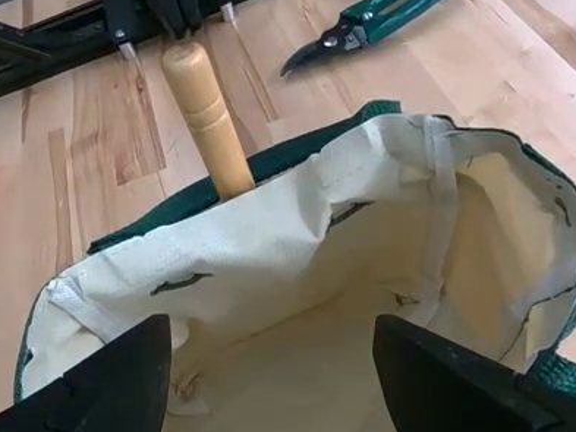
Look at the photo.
L/R of the bag at column 411, row 218 w.r.t. gripper = Right.
measured depth of the bag at column 411, row 218 = 20.8 cm.
